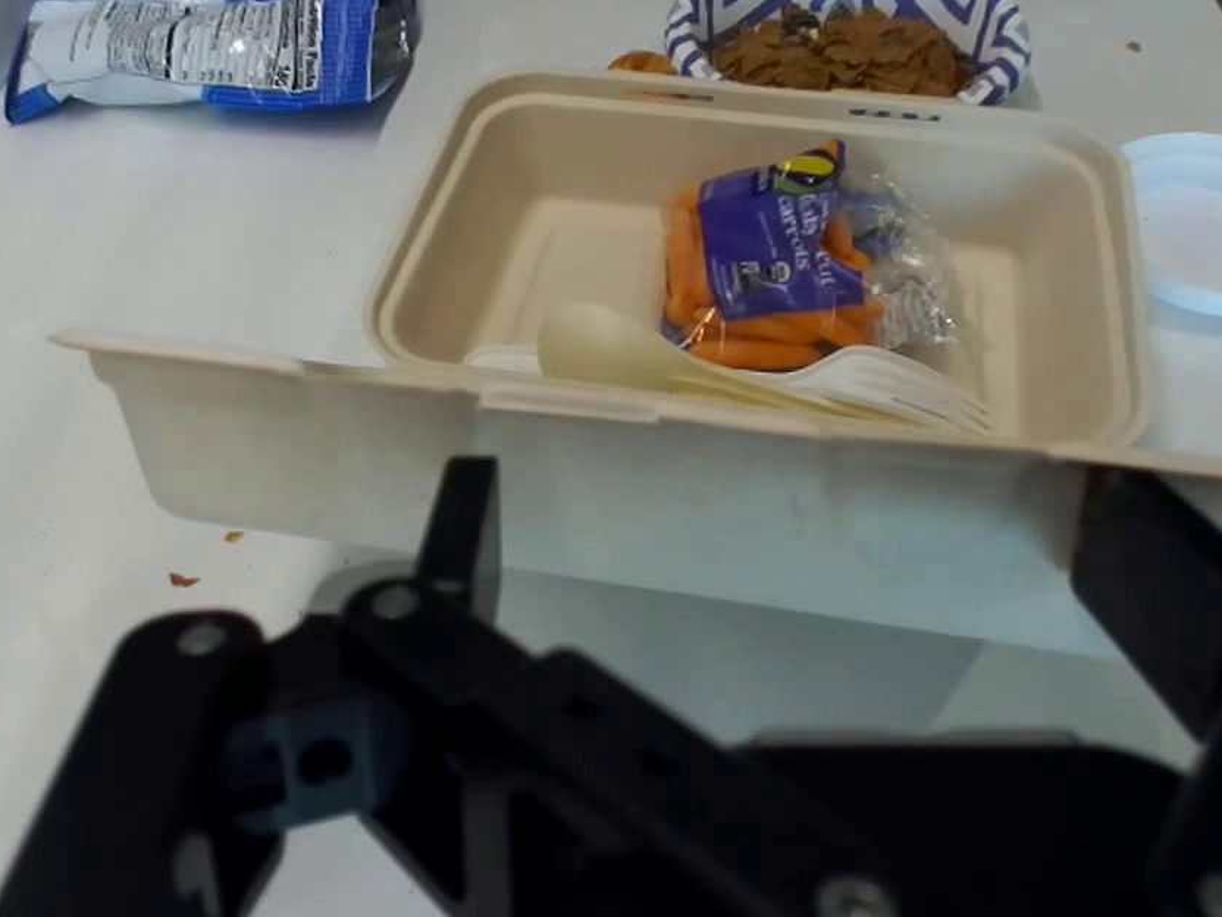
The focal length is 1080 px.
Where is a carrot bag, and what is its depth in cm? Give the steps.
Location: (804, 253)
Endpoints: (668, 280), (934, 233)
Apparent size = √((934 − 668)² + (280 − 233)²) = 270 px
Real size ≈ 8.5 cm
Distance from the camera = focal length × real size / apparent size = 1080 × 8.5 / 270 = 34.0 cm
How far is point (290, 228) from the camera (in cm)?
44.0
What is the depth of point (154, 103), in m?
0.49
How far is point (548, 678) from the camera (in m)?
0.10
